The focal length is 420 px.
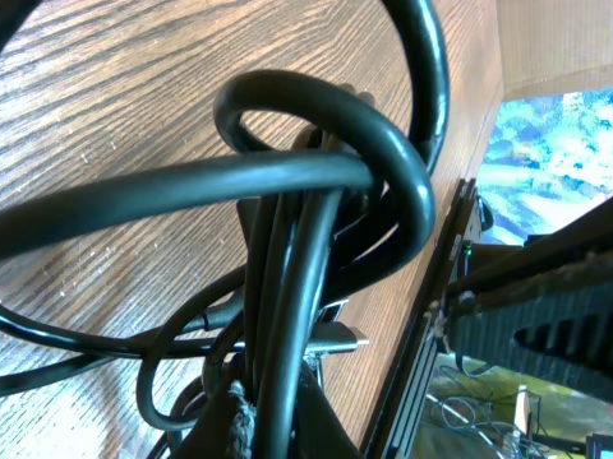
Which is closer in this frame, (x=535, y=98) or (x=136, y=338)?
(x=136, y=338)

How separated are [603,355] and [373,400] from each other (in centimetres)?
27.9

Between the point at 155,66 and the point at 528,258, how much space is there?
0.492 feet

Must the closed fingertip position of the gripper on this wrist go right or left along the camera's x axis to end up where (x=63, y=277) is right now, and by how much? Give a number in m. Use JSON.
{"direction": "left", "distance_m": 0.076}

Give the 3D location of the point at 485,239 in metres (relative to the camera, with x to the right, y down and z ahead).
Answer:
(0.250, 0.013, 0.598)

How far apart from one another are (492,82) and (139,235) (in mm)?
774

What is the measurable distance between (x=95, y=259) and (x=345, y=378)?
0.737ft

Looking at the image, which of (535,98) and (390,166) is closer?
(390,166)

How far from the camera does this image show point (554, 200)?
3.370 ft

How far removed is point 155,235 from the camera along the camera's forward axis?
16.7 centimetres

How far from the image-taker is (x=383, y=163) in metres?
0.061

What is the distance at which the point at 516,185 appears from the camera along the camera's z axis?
1039 millimetres

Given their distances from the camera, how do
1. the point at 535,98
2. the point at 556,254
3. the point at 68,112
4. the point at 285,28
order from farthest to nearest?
1. the point at 535,98
2. the point at 285,28
3. the point at 68,112
4. the point at 556,254

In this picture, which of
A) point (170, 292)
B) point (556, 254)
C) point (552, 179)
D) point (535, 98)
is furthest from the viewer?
point (552, 179)

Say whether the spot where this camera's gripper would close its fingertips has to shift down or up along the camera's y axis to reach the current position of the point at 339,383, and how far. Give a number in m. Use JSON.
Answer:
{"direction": "down", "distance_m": 0.080}

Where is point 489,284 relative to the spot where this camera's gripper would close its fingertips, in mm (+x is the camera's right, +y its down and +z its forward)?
(55, -20, 15)

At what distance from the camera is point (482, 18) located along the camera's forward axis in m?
0.683

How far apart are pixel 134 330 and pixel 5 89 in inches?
3.75

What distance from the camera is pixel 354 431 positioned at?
1.085 feet

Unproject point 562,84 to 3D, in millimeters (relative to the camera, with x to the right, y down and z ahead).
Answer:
(496, -281, 834)

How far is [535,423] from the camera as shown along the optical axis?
62.10 inches

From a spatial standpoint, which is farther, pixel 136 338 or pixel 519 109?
pixel 519 109

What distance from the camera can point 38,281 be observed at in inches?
5.08

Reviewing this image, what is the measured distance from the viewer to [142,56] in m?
0.160

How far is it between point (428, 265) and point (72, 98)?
40.7 cm

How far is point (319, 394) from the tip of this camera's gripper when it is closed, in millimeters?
24

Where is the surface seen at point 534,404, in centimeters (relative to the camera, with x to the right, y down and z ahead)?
(82.2, 63.5, 154.5)
